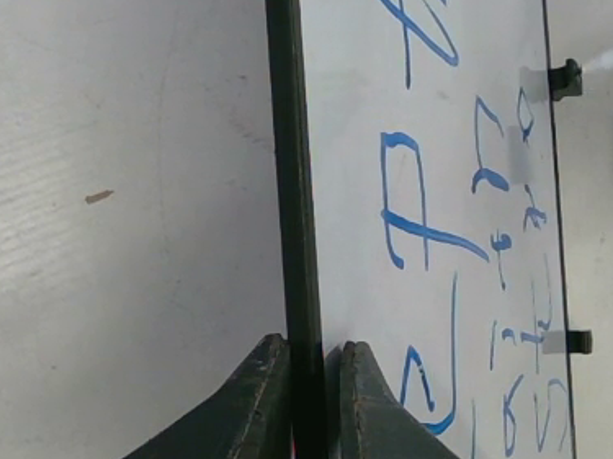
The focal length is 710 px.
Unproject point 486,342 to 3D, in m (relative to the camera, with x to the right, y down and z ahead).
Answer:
(0.065, 0.040, 0.248)

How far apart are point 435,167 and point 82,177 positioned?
0.566 ft

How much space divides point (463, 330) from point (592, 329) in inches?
9.50

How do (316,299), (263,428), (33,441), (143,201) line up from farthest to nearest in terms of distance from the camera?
(143,201) → (33,441) → (316,299) → (263,428)

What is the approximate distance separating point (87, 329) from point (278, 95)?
0.207m

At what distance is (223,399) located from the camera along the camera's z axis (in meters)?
0.105

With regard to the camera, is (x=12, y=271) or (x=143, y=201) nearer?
(x=12, y=271)

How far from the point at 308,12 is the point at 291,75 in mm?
16

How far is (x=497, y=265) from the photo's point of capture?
272 mm

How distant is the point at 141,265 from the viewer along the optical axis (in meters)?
0.323

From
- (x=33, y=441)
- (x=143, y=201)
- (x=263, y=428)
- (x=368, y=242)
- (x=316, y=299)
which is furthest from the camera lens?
(x=143, y=201)

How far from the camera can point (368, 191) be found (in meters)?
0.164

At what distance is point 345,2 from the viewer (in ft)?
0.527

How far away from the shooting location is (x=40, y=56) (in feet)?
1.030

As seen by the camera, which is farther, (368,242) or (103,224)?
(103,224)

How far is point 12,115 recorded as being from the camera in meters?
0.307

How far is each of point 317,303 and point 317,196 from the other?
21 mm

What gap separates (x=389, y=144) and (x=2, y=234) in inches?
7.61

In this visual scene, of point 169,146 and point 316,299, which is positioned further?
point 169,146

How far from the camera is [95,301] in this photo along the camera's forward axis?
314 mm

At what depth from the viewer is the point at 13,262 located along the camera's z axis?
30.2 centimetres

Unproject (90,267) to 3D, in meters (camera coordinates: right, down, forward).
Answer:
(-0.094, 0.017, 0.314)

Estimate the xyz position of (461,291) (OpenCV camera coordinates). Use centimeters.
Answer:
(5.0, 2.0, 22.5)
